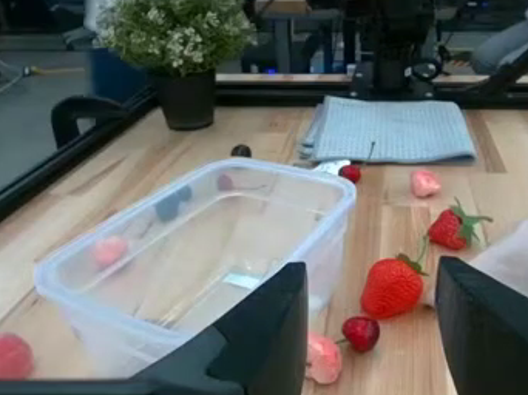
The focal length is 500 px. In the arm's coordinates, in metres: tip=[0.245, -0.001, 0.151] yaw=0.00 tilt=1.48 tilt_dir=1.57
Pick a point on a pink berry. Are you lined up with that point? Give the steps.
Pink berry: at (0, 358)
Where the gripper would land if it went straight down: below the image
Offset right in the image ≈ -0.199 m
Offset up in the image ≈ 0.127 m
Image right, in the arm's axes = (cos(yaw), sin(yaw)) = (cos(0.00), sin(0.00)) = (1.000, 0.000)
Image up, in the arm's axes = (-sin(yaw), cos(yaw)) = (0.000, 1.000)
Move = offset right × image right + offset up × image up = -0.199 × (1.000, 0.000) + 0.127 × (0.000, 1.000) = (-0.199, 0.127) m
Goal = tip + move = (0.245, -0.001) + (-0.199, 0.127) = (0.046, 0.126) m
Distance to move = √((-0.199)² + 0.127²) = 0.236 m
Lined up (within 0.02 m)? 0.236 ≥ 0.02, so no
